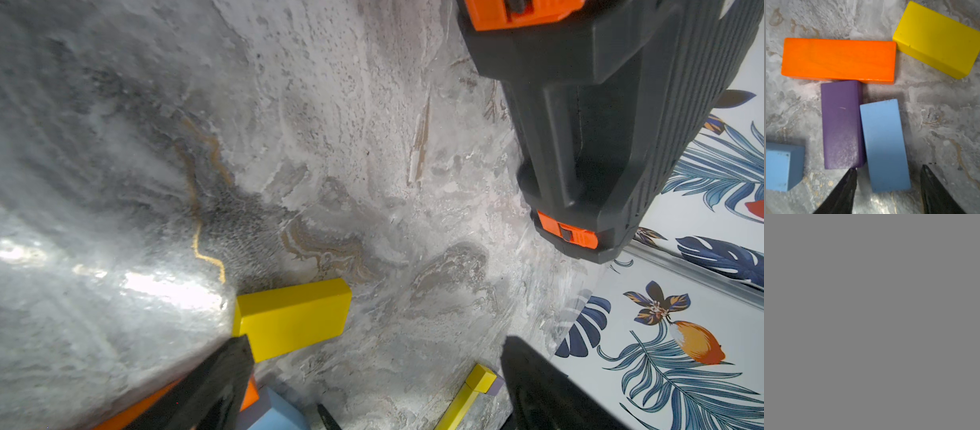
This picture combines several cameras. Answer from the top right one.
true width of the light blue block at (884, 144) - 0.028 m
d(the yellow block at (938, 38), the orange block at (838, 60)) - 0.076 m
